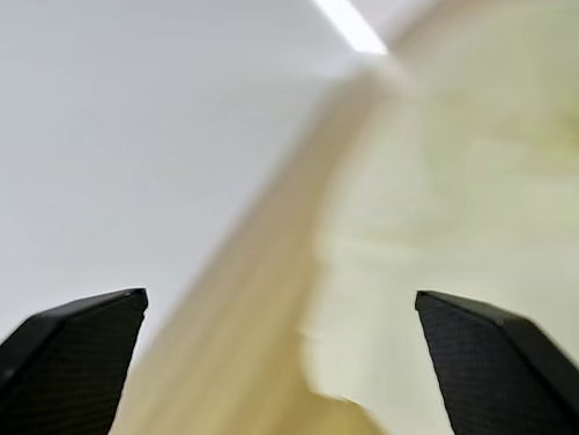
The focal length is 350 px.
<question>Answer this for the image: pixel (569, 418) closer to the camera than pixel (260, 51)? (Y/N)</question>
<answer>Y</answer>
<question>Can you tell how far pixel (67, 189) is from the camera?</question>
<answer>Estimated at 23.7 in.</answer>
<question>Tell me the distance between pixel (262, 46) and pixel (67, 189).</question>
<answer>My estimate is 18.6 in.</answer>
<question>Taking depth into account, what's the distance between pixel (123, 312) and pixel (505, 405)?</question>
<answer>Approximately 3.3 in.</answer>
